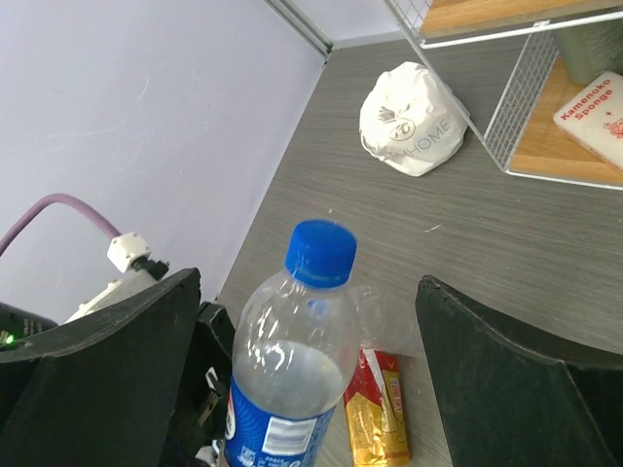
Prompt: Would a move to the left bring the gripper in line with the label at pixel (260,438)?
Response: yes

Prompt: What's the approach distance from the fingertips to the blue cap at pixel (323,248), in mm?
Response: 13 millimeters

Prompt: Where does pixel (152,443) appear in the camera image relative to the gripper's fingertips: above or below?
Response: below

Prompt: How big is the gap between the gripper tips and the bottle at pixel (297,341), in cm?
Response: 4.3 centimeters

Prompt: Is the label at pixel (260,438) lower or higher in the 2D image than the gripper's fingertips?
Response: lower

